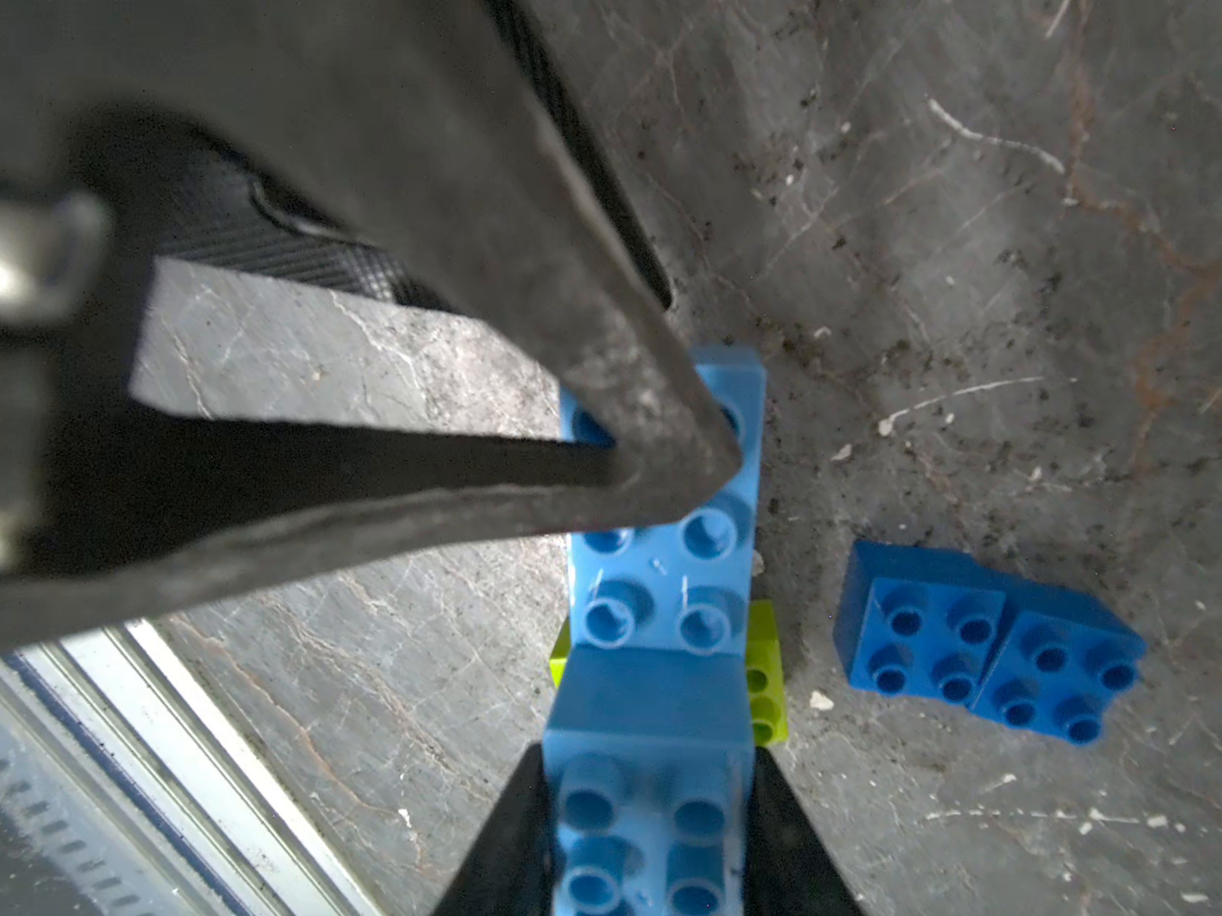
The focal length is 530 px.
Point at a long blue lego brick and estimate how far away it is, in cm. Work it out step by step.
Location: (649, 746)
Edge pixels: (553, 791), (749, 791)
Size in the image = 749 − 553 = 196 px
True size ≈ 2.9 cm
Depth = focal length × true size ÷ size in the image = 530 × 2.9 ÷ 196 = 7.8 cm
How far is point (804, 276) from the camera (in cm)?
12.1
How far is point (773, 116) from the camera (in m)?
0.111
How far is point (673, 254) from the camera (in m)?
0.122
